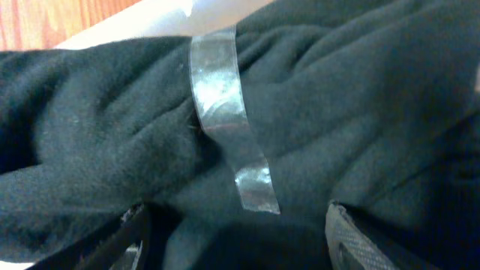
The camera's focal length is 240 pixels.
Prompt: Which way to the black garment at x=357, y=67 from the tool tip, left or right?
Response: right

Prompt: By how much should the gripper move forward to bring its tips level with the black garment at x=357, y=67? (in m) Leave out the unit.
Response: 0.024

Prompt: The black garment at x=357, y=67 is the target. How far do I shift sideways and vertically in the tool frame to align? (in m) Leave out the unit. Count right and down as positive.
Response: 0.046, -0.056

